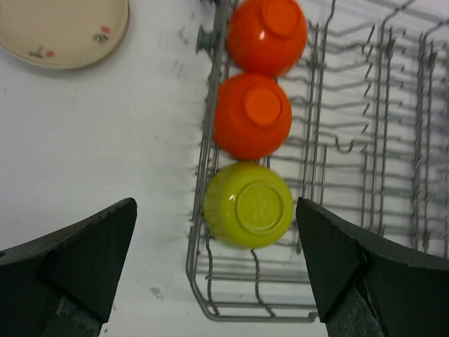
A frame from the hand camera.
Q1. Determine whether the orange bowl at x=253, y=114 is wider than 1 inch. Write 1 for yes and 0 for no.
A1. 1

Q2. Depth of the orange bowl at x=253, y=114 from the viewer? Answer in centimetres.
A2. Estimated at 30.7 centimetres.

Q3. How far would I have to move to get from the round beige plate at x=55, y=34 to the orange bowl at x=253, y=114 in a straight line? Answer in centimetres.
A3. Roughly 24.2 centimetres in a straight line.

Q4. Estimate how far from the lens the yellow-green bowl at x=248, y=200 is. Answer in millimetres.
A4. Roughly 305 millimetres.

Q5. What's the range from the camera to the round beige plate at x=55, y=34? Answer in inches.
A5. 12.1 inches from the camera.

